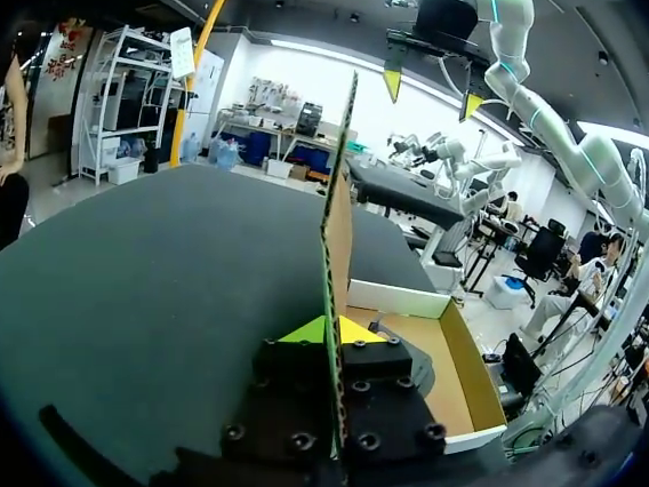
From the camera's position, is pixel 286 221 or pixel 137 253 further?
pixel 286 221

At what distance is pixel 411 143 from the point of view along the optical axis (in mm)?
1989

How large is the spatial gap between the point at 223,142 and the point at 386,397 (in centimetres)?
405.4

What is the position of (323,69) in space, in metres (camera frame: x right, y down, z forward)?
(-0.043, -3.435, 3.869)

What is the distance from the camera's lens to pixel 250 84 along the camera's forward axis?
3983 mm

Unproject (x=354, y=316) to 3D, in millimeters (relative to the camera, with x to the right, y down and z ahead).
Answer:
(35, 85, 271)

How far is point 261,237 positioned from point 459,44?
405 millimetres

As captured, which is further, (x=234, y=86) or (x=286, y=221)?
(x=234, y=86)

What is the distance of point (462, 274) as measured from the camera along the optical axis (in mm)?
1745

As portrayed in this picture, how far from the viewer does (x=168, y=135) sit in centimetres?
296.7

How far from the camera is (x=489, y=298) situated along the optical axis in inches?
80.75

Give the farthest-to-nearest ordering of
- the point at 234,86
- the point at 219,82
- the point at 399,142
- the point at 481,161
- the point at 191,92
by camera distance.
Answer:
the point at 234,86 → the point at 219,82 → the point at 399,142 → the point at 481,161 → the point at 191,92

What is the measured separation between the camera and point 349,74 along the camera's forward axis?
389.5 centimetres

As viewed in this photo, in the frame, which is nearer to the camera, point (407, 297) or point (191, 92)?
point (407, 297)

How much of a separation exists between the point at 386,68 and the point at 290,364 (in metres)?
0.283

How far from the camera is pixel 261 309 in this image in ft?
0.801

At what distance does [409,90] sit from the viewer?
3.930 meters

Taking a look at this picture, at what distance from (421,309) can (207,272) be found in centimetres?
27.0

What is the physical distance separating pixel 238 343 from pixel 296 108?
15.971 feet

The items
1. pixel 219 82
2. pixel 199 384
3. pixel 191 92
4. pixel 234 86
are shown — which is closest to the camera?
pixel 199 384

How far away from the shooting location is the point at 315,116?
3932 millimetres

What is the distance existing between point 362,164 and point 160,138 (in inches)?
117.75

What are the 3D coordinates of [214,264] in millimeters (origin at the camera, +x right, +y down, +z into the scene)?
(-140, 28, 284)
